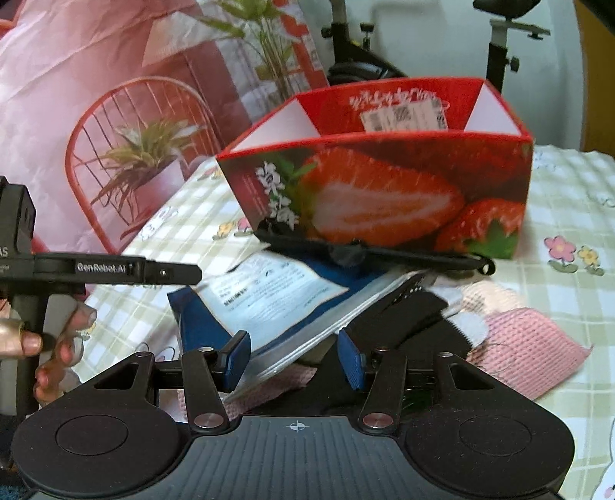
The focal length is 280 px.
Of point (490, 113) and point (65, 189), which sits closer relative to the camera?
point (490, 113)

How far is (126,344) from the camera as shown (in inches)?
13.03

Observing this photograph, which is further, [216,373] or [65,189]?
[65,189]

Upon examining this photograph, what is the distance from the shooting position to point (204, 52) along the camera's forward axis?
0.584 meters

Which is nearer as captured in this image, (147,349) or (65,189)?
(147,349)

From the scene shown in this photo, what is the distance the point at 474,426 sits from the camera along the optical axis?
0.047 meters

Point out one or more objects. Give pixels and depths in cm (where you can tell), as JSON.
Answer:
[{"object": "pink cloth", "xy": [531, 346], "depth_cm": 13.1}, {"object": "black strap", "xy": [384, 250]}]

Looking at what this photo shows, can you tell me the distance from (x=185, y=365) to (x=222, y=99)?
2.631 ft

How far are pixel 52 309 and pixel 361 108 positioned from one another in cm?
46.3

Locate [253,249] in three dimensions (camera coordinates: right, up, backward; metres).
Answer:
(-0.052, 0.025, -0.369)

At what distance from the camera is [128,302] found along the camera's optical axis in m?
0.393

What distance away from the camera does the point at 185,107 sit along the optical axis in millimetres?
618

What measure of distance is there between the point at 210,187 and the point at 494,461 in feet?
1.998

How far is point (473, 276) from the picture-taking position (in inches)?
9.11

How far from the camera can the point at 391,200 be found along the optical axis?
0.243m

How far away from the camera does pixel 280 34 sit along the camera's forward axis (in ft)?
2.332

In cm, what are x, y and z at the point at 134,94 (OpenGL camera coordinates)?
(-37.6, 41.4, -50.8)

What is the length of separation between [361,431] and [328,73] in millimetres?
1271
